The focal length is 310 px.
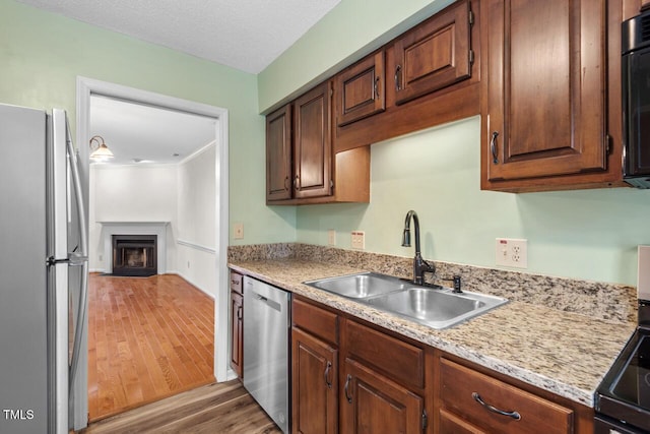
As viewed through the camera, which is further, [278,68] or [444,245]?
[278,68]

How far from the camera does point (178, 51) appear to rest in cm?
220

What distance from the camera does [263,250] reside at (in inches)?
101

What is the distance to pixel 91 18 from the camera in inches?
72.6

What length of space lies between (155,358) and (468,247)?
2.77 metres

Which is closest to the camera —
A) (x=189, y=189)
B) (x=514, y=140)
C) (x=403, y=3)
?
(x=514, y=140)

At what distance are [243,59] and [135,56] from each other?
710mm

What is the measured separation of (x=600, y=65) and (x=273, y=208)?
219cm

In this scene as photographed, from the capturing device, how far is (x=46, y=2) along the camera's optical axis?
1.72 meters

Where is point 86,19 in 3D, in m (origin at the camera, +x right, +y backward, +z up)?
(-1.43, -1.85, 1.19)

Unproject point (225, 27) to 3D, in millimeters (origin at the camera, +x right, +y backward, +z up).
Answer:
(-621, -1933, 1185)

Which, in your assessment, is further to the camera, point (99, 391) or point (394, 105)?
point (99, 391)

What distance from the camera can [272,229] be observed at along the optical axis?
8.67 feet

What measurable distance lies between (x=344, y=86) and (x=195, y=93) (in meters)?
1.19

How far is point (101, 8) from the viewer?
176 centimetres

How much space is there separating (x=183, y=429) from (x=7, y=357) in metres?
1.19

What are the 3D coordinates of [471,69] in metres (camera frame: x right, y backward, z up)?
(0.56, -1.18, 0.57)

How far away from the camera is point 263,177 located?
261 centimetres

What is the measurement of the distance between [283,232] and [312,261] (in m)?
0.43

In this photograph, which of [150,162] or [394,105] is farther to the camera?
[150,162]

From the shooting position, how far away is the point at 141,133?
14.0 feet

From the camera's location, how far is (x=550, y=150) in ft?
3.15

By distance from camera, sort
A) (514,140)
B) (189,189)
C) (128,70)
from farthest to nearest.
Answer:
1. (189,189)
2. (128,70)
3. (514,140)
